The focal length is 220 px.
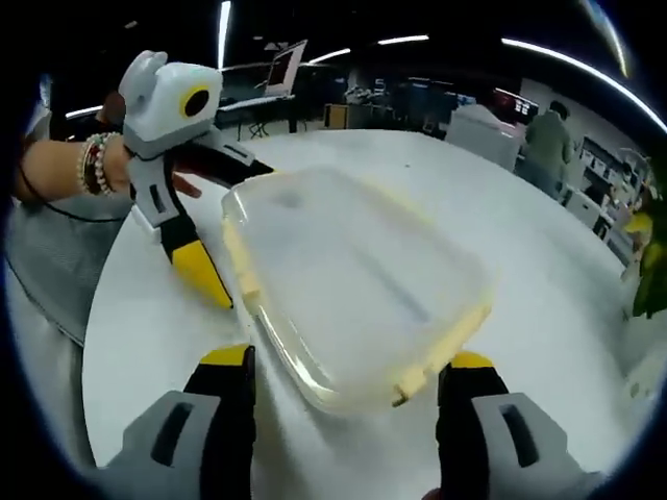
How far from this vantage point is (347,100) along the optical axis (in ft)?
15.033

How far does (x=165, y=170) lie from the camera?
11.6 centimetres

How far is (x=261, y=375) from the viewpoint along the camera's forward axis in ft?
0.389

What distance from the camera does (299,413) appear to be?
0.338 ft

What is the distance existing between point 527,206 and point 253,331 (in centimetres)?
60.7

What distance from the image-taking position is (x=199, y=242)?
0.124 m

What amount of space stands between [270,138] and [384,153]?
1.370 ft

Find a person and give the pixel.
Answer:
[547, 136]

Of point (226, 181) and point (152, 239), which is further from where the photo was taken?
point (152, 239)

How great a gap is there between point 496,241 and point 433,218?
0.334 ft

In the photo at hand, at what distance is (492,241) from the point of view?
255mm

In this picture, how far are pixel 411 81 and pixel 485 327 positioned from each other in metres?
5.863

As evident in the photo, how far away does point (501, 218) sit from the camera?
316 mm

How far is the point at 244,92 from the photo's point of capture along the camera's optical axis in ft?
12.722

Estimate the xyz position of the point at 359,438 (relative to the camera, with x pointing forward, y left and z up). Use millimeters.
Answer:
(93, -10, -106)

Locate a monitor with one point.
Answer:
(287, 61)

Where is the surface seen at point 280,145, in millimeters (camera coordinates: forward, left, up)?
(578, 181, 318)

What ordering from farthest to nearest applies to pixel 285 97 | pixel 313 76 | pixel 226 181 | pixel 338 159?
pixel 313 76 > pixel 285 97 > pixel 338 159 > pixel 226 181

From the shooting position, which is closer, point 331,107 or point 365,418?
point 365,418
